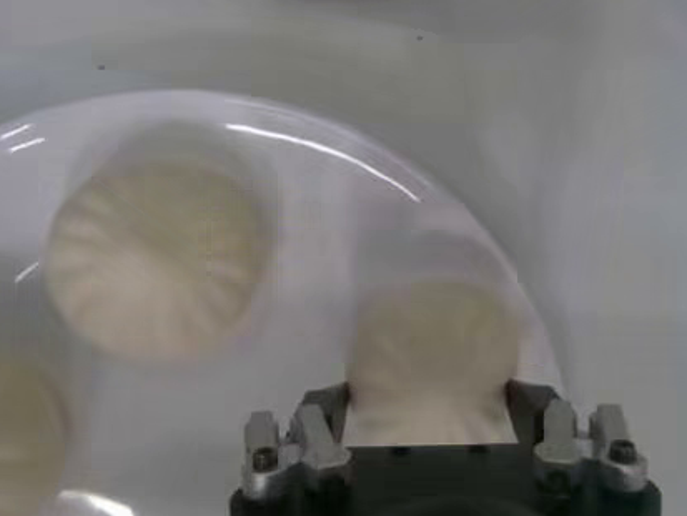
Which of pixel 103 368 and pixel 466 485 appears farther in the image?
pixel 103 368

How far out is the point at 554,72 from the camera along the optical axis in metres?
0.293

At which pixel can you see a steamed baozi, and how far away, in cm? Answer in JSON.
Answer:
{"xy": [433, 363], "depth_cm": 22.6}

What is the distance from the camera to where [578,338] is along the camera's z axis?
0.268 metres

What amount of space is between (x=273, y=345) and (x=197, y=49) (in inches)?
5.76

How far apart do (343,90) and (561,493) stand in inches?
8.30

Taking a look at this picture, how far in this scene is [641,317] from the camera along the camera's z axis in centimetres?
27.3

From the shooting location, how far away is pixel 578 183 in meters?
0.283

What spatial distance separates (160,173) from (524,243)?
0.571 ft

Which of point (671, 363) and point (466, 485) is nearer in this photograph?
point (466, 485)

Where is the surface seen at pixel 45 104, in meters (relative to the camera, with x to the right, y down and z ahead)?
(-0.132, -0.069, 0.266)

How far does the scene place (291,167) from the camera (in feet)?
0.829

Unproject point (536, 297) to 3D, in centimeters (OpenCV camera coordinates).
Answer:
(9.9, 2.0, 27.0)

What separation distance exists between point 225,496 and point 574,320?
186 millimetres

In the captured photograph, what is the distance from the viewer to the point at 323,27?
0.285 metres

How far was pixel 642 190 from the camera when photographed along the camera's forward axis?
0.286 metres

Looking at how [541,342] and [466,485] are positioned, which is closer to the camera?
[466,485]

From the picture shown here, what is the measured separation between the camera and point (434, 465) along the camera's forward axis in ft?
0.514
